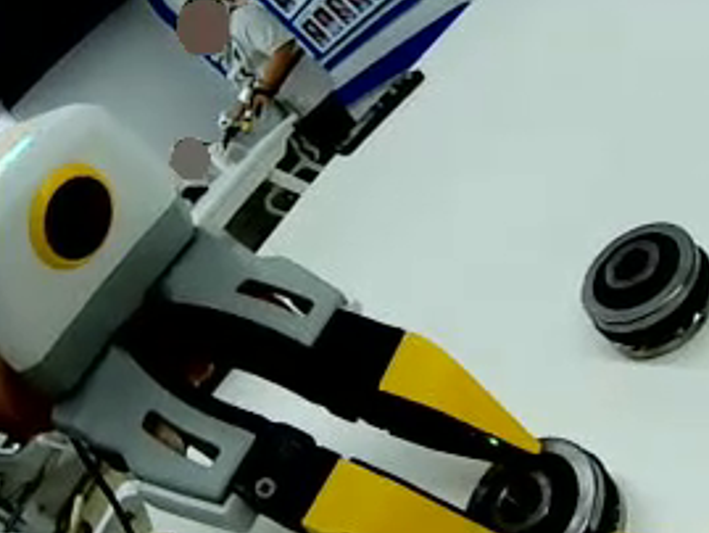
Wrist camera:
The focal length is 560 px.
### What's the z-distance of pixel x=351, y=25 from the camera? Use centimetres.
About 316.5 cm.

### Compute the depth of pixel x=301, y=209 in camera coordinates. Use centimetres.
About 67.6 cm.

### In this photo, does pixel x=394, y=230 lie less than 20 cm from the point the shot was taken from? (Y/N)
N.

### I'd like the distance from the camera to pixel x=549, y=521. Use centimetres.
About 11.9 cm.

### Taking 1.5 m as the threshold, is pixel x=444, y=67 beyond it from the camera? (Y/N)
N.

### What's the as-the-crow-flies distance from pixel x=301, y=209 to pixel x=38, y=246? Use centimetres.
About 55.5 cm.

